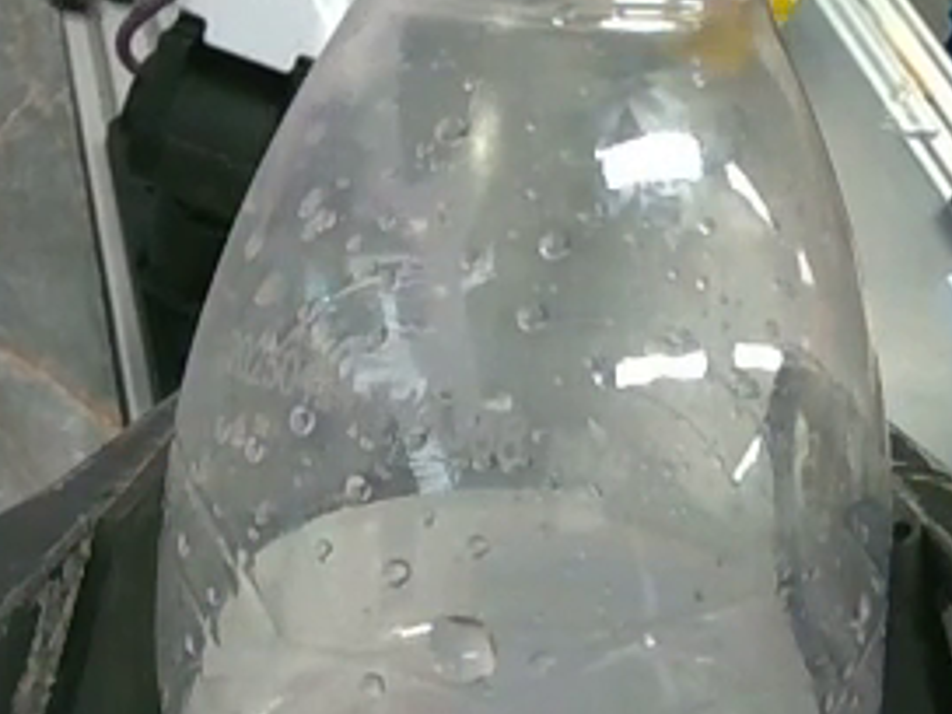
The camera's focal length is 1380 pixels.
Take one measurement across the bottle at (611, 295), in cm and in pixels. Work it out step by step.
Physical size ≈ 4.7 cm
Opposite edges: (211, 295), (859, 295)
Apparent size = 859 - 211 = 648 px
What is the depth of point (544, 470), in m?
0.088
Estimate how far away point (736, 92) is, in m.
0.094
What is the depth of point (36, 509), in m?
0.102
